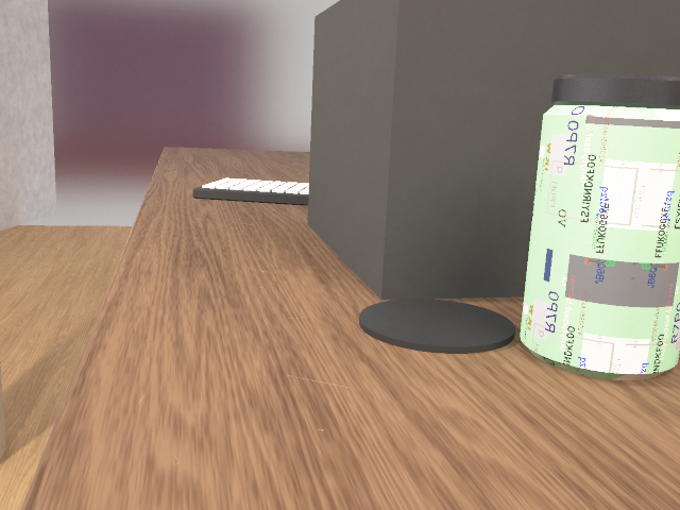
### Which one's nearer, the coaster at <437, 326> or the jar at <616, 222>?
the jar

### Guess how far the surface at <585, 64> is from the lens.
roughly 18.1 inches

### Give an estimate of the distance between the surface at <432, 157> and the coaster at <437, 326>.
roughly 4.7 inches

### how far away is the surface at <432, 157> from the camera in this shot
roughly 17.7 inches

